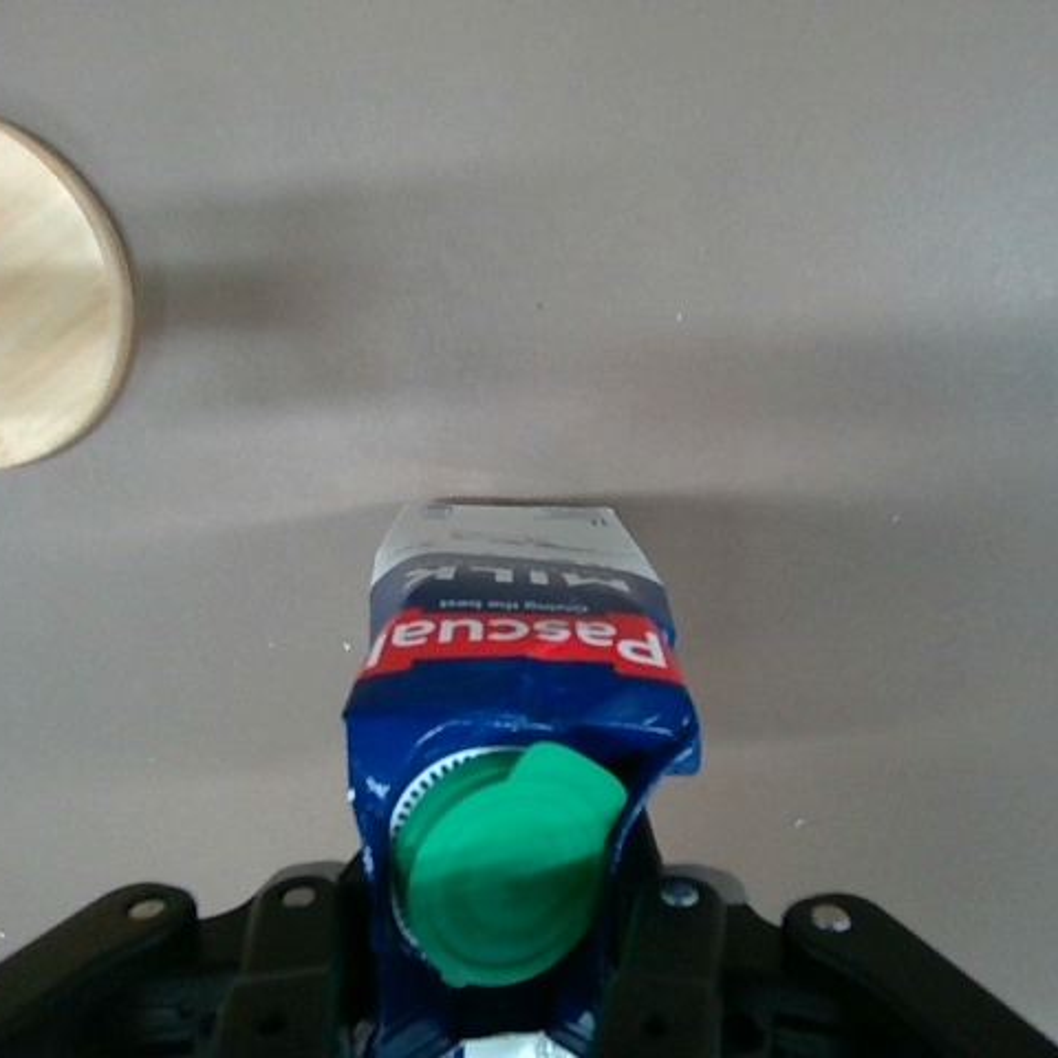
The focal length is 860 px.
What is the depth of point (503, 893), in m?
0.115
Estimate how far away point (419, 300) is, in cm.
29.9
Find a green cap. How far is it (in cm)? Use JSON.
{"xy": [503, 847], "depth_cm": 11.5}
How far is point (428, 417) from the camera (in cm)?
30.7
